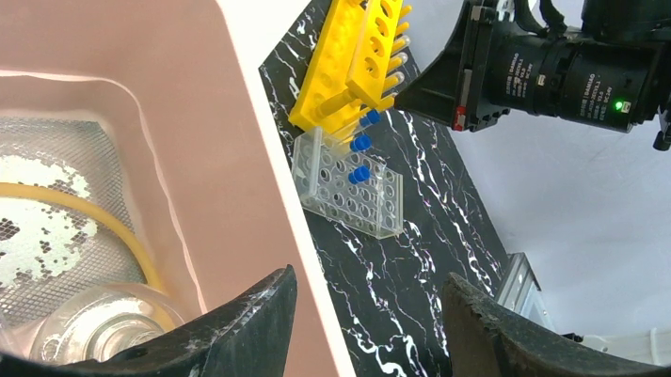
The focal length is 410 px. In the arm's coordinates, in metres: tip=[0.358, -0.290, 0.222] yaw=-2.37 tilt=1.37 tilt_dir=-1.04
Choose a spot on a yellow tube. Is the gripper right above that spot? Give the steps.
Yellow tube: at (95, 212)
Going straight down, the gripper lands at: (152, 326)
Error right in the picture ~ -0.050 m
Error up in the picture ~ 0.064 m
Picture right, in the arm's axes = (cos(yaw), sin(yaw)) = (cos(-2.37), sin(-2.37)) = (-0.717, -0.697)
Picture up, in the arm's axes = (-sin(yaw), cos(yaw)) = (0.697, -0.717)
Move = error right * picture right + error up * picture up = -0.050 * (-0.717, -0.697) + 0.064 * (0.697, -0.717) = (0.080, -0.011) m
New position = tip + move = (0.358, -0.290) + (0.080, -0.011) = (0.438, -0.301) m
Length of the move = sqrt(0.080**2 + (-0.011)**2) = 0.081 m
Lined up (within 0.02 m)? 0.081 >= 0.02, so no
